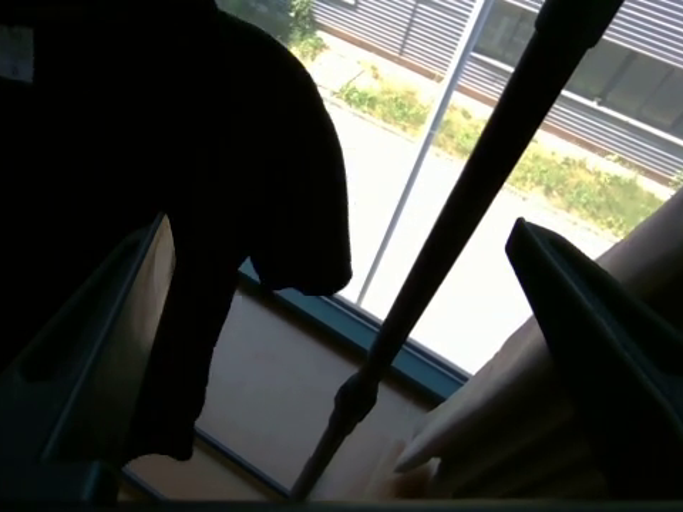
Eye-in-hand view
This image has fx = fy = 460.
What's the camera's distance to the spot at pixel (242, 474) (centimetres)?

Approx. 104.9 centimetres.

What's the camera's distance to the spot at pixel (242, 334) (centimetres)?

Approx. 125.0 centimetres.

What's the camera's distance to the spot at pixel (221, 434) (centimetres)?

Approx. 108.7 centimetres.

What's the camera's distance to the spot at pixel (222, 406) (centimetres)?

Approx. 112.6 centimetres.

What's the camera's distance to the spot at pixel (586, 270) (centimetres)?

Approx. 11.5 centimetres.

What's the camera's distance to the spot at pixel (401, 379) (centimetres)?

Approx. 129.4 centimetres.

